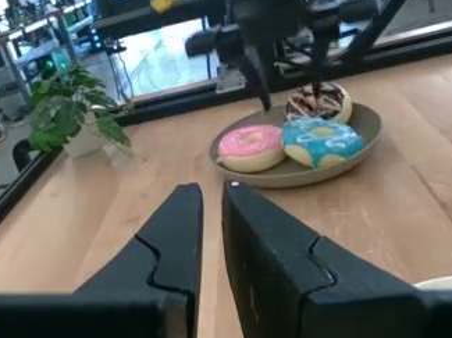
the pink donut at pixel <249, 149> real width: 0.070 metres
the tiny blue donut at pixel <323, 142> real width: 0.075 metres
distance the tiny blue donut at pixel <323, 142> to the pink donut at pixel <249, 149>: 0.081 metres
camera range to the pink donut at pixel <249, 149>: 0.503 metres
